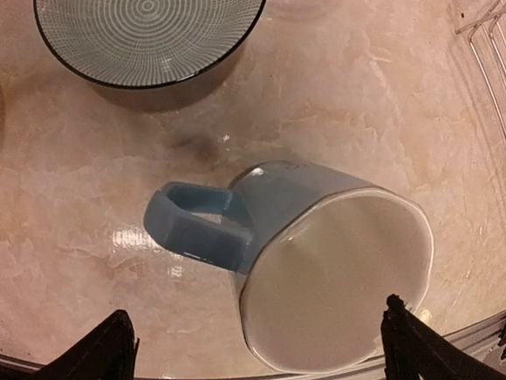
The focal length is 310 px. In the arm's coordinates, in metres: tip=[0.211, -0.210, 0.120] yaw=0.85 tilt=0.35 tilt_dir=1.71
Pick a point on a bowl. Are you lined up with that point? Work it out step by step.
Bowl: at (126, 24)
Spot straight below the gripper: (254, 321)
Offset right in the picture ≈ -0.049 m
Offset up in the picture ≈ 0.123 m
Picture right, in the arm's axes = (cos(yaw), sin(yaw)) = (cos(0.85), sin(0.85)) = (0.660, 0.751)
Picture up, in the arm's axes = (-sin(yaw), cos(yaw)) = (-0.751, 0.660)
Move = offset right × picture right + offset up × picture up = -0.049 × (0.660, 0.751) + 0.123 × (-0.751, 0.660) = (-0.125, 0.044) m
Target = tip + move = (0.211, -0.210) + (-0.125, 0.044) = (0.086, -0.166) m
Distance to move = √((-0.125)² + 0.044²) = 0.133 m
Lined up (within 0.02 m)? 0.133 ≥ 0.02, so no
